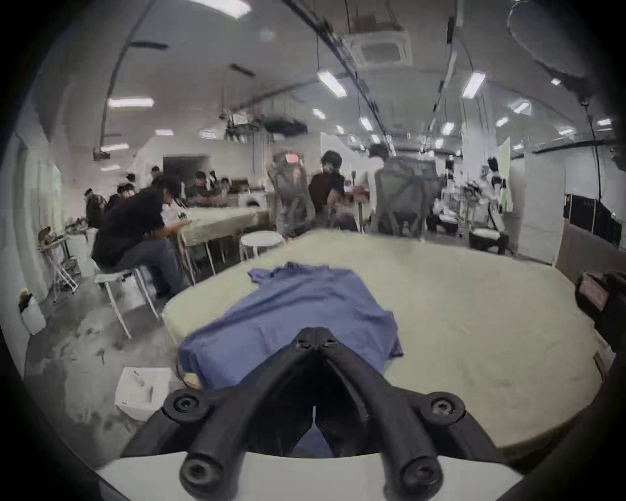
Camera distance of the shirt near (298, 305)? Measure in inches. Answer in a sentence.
The shirt near (298, 305) has a depth from the camera of 20.6in.
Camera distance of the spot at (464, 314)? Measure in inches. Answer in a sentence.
The spot at (464, 314) has a depth from the camera of 16.1in.
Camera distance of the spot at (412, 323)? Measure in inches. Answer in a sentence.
The spot at (412, 323) has a depth from the camera of 16.3in.
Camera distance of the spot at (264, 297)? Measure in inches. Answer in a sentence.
The spot at (264, 297) has a depth from the camera of 21.8in.
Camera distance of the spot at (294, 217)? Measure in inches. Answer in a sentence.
The spot at (294, 217) has a depth from the camera of 63.5in.
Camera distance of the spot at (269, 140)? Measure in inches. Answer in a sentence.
The spot at (269, 140) has a depth from the camera of 253.7in.
